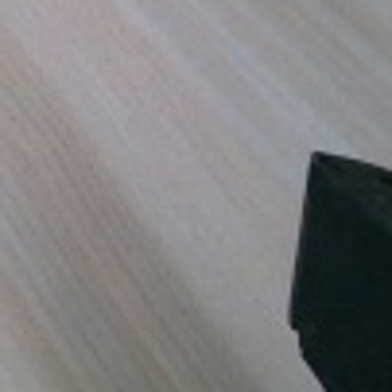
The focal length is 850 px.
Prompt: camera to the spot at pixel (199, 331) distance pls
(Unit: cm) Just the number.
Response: 17.0

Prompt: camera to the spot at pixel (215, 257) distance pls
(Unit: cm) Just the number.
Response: 17.4

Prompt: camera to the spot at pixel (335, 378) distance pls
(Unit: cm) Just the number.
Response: 10.0

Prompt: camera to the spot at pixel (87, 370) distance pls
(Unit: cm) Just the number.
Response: 16.6

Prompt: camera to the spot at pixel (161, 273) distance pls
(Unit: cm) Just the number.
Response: 17.2

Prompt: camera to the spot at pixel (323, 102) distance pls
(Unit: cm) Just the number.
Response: 18.4

